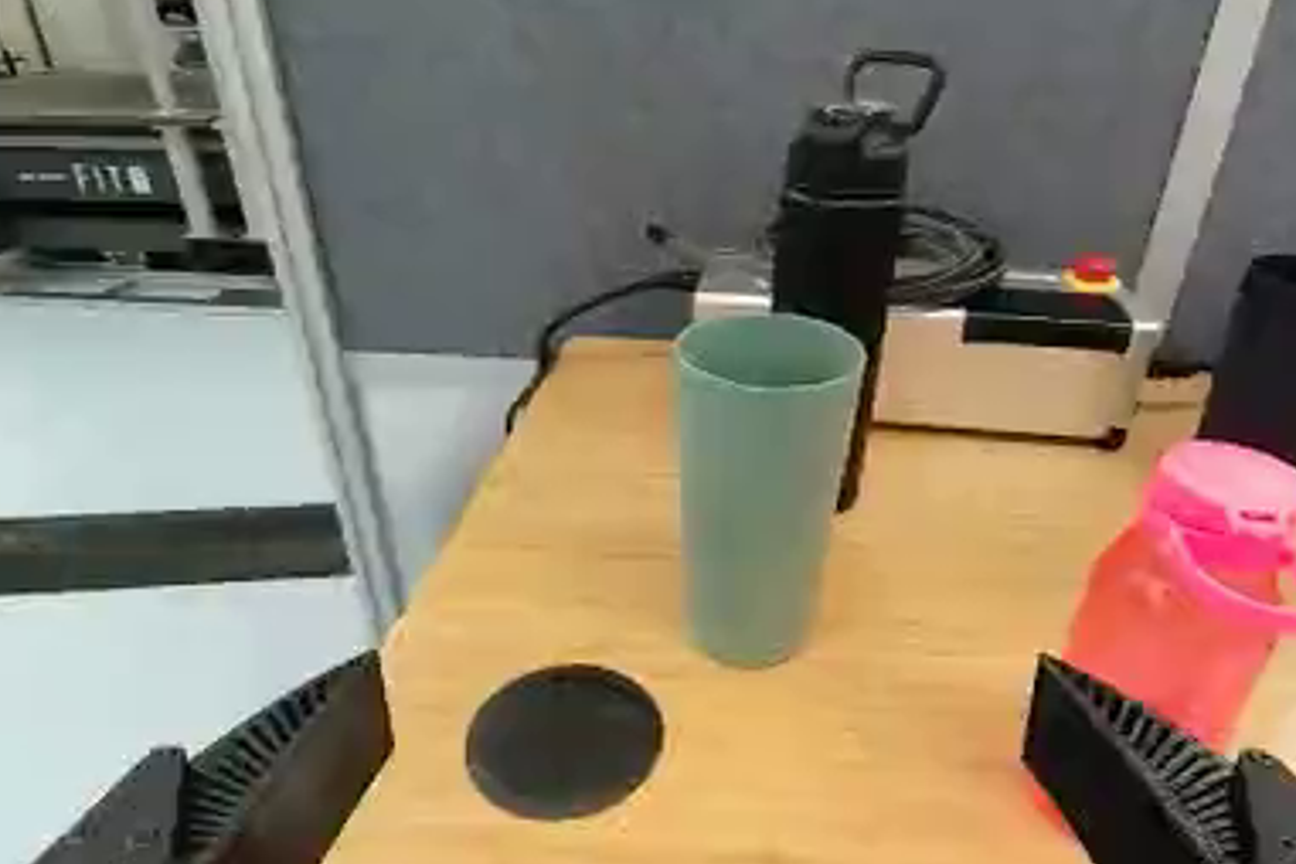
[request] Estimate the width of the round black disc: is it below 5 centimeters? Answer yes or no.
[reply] No
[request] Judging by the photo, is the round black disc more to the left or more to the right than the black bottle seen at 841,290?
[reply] Left
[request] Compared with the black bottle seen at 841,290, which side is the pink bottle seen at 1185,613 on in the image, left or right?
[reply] Right
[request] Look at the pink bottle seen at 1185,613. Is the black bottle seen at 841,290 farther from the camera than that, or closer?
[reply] Farther
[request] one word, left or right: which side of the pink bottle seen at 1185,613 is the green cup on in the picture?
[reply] Left
